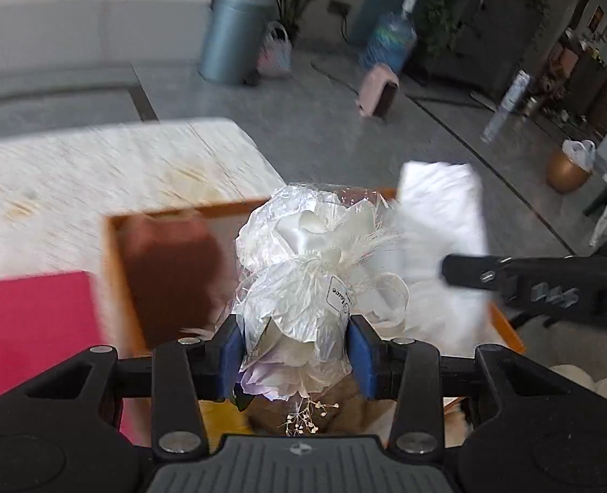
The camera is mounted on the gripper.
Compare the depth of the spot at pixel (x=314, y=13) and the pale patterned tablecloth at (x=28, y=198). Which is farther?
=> I'd go with the spot at pixel (x=314, y=13).
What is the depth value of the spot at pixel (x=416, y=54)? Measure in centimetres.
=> It's 243.7 cm away.
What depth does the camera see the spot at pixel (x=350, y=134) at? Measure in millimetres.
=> Roughly 1648 mm from the viewpoint.
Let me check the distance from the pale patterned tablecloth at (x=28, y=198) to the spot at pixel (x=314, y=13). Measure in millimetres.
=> Close to 2138 mm.
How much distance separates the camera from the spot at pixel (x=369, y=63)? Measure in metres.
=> About 2.321 m from the camera.
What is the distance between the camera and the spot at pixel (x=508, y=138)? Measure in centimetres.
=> That's 254.8 cm.
